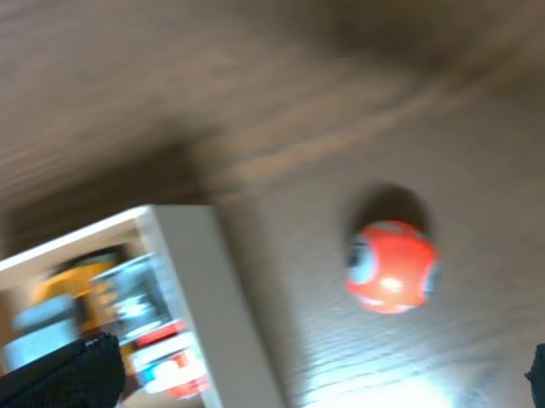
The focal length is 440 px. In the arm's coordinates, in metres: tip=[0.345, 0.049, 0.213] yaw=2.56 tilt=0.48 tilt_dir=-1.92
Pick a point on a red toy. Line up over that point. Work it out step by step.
Red toy: pixel (394, 255)
Where the gripper would land: (357, 279)
Offset right in the picture ≈ 0.022 m
Offset up in the picture ≈ 0.016 m
Picture right, in the arm's axes = (cos(yaw), sin(yaw)) = (cos(2.56), sin(2.56)) = (-0.836, 0.549)
Picture up, in the arm's axes = (-sin(yaw), cos(yaw)) = (-0.549, -0.836)
Move = offset right · picture right + offset up · picture up = 0.022 · (-0.836, 0.549) + 0.016 · (-0.549, -0.836) = (-0.027, -0.001) m
Goal = tip + move = (0.345, 0.049) + (-0.027, -0.001) = (0.318, 0.048) m
Length of the move = √((-0.027)² + (-0.001)²) = 0.027 m
Lined up to begin with (within 0.02 m)? 0.027 ≥ 0.02, so no
